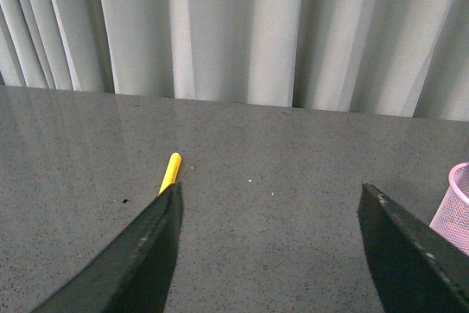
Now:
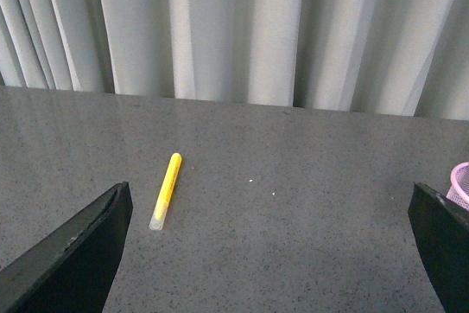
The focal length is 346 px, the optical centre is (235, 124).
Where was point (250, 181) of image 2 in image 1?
[249, 181]
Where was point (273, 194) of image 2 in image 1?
[272, 194]
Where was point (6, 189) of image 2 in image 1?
[6, 189]
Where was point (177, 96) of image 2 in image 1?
[177, 96]
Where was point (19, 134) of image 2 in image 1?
[19, 133]
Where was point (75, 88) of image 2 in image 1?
[75, 88]
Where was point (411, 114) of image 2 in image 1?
[410, 115]
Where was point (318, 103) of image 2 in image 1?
[317, 103]
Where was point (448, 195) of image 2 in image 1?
[446, 196]
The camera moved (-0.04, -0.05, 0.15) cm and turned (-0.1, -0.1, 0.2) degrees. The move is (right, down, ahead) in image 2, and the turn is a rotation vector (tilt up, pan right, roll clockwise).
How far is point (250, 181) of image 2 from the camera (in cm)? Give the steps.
Match in image 1: (249, 181)
Lens distortion: small
Corrected for the turn = (249, 181) rotated by (0.1, 0.1, -0.2) degrees = (250, 180)
Parallax in y = 180 - 181 = -1 px, too small to triangulate
Depth by eye ≈ 48.5 cm
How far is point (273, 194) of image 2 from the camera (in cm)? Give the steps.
Match in image 1: (272, 194)
Lens distortion: small
Corrected for the turn = (272, 194) rotated by (0.1, 0.1, -0.2) degrees = (273, 193)
Parallax in y = 193 - 194 = -1 px, too small to triangulate
Depth by eye ≈ 46.4 cm
